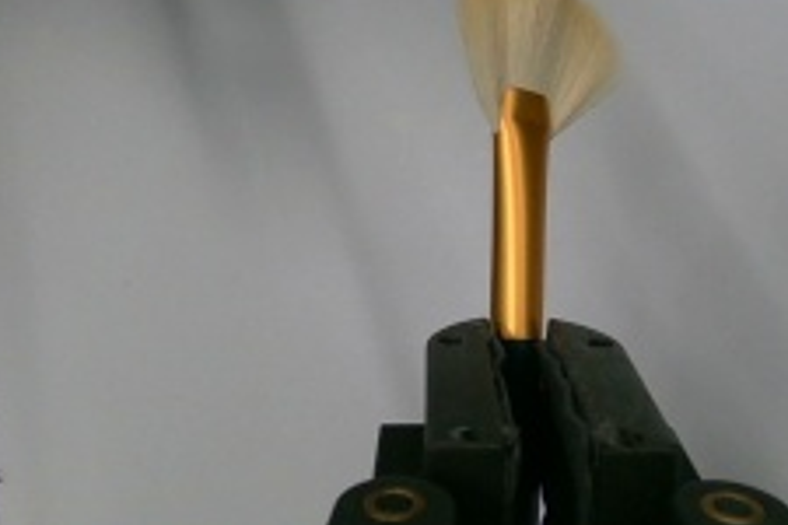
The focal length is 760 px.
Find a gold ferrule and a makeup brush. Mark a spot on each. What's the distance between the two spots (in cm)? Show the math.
Gold ferrule: at (520, 141), depth ≈ 8.8 cm
Makeup brush: at (541, 50), depth ≈ 9.0 cm
Gap across the image ≈ 1.2 cm
Depth gap = 9.0 − 8.8 = 0.2 cm
Straight-line distance = √(gap across the image² + depth gap²) = √(1.2² + 0.2²) = 1.2 cm
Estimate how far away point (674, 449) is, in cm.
7.2
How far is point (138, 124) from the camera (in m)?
0.22
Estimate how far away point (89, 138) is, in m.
0.22
